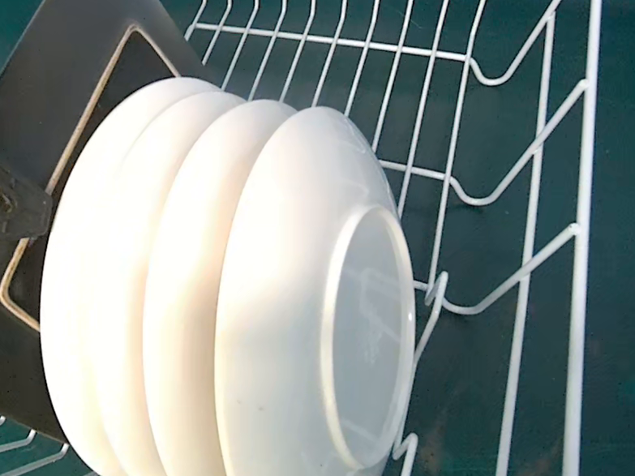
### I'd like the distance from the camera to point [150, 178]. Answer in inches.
I'd estimate 8.4 in.

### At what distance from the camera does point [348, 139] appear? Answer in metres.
It's 0.273 m away.

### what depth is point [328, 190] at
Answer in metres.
Roughly 0.241 m from the viewpoint.

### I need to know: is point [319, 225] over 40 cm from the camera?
No

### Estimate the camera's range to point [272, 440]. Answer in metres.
It's about 0.207 m away.

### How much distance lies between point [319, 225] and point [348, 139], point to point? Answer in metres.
I'd say 0.059 m.

